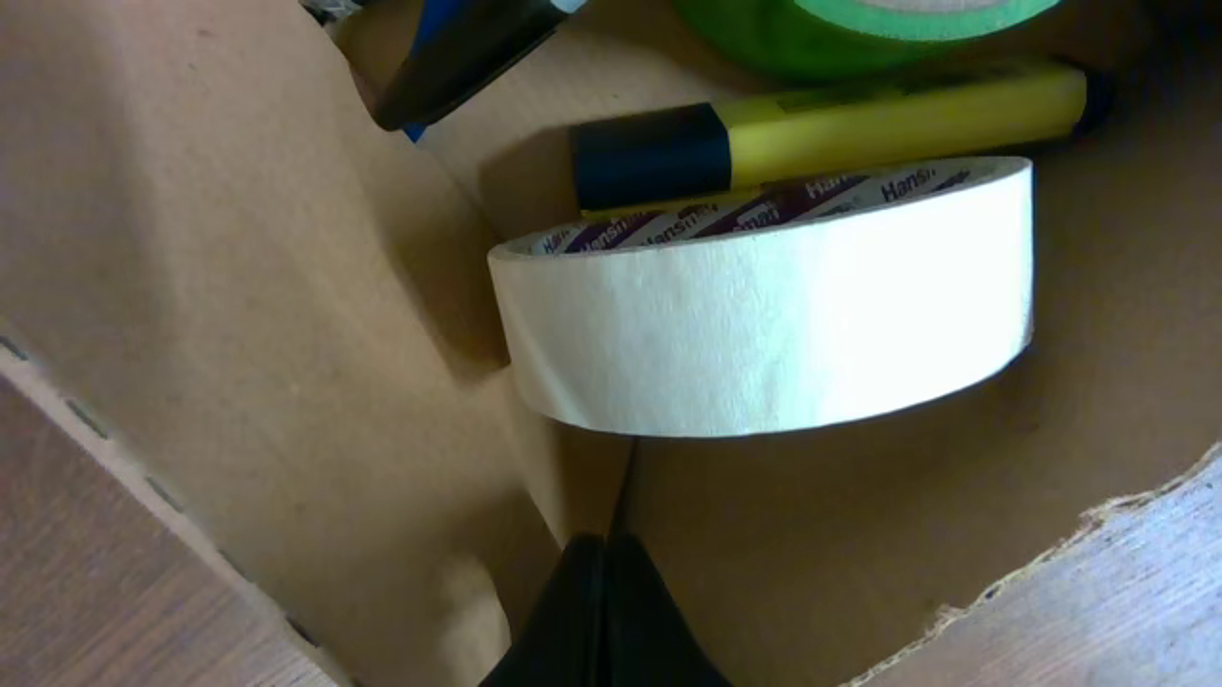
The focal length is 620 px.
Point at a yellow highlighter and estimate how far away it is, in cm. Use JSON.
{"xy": [707, 149], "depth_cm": 12.9}
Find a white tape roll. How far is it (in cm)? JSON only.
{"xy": [799, 308], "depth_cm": 7.7}
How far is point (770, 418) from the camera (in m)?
0.080
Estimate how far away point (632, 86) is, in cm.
14.5
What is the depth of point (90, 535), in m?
0.175
